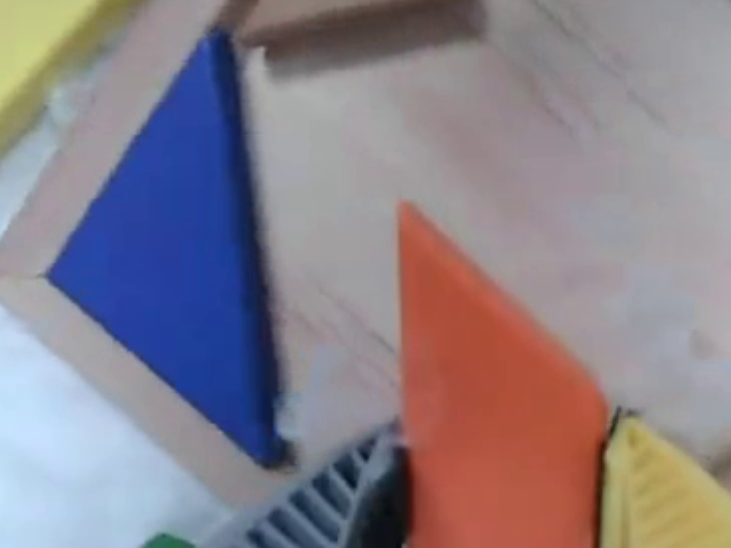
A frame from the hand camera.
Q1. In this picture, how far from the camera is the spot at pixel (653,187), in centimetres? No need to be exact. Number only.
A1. 13

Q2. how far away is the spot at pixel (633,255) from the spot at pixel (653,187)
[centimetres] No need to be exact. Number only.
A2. 1

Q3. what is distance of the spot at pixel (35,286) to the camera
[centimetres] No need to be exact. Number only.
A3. 16

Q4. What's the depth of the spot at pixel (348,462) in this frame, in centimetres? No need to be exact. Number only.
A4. 12

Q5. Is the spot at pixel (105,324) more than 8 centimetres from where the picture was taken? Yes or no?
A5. Yes.

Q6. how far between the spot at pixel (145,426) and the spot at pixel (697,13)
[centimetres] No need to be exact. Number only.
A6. 11

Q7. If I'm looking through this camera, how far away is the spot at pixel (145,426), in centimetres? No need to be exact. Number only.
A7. 16

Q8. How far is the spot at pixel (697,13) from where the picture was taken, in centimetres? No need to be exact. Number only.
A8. 13

